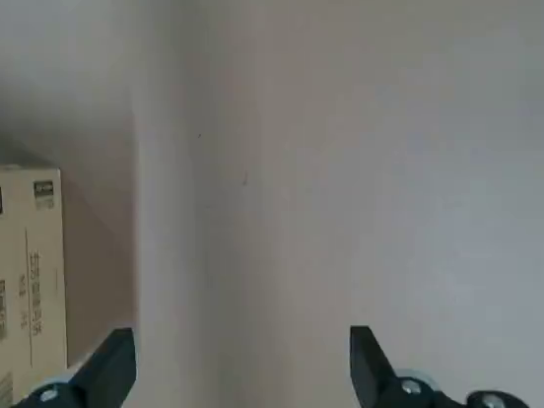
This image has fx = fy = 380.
- Work out which of the surface at (114, 374) and the surface at (427, 186) is closer to the camera. Reply in plain English.
- In the comparison between the surface at (114, 374) and the surface at (427, 186), the closer to the camera is the surface at (114, 374).
- how far away is the surface at (460, 324) from the camera in this shot
Report lengths in cm. Reply in plain English.
- From where the picture was taken, the surface at (460, 324) is about 62.5 centimeters away.
- distance from camera to the surface at (396, 120) in cm? Reply in plain English.
- In camera coordinates, the surface at (396, 120) has a depth of 58.4 centimeters.
- How far from the camera would you say the surface at (168, 42) is in cm? Reply in plain English.
- Looking through the camera, the surface at (168, 42) is about 57.4 centimeters away.
- Is distance camera to the surface at (372, 266) smaller than 38 centimeters? Yes or no?
- No.
- How far away from the viewer does the surface at (487, 213) sit in cm? Reply in plain English.
- The surface at (487, 213) is at a depth of 60.0 centimeters.
- How far is the surface at (114, 374) located from the surface at (372, 266) in cm? Reply in plain English.
- The 3D distance between the surface at (114, 374) and the surface at (372, 266) comes to 53.7 centimeters.
- What is the true 3D distance from the surface at (396, 120) to the surface at (168, 42) in cm? Reply in plain English.
- The direct distance between the surface at (396, 120) and the surface at (168, 42) works out to 36.9 centimeters.
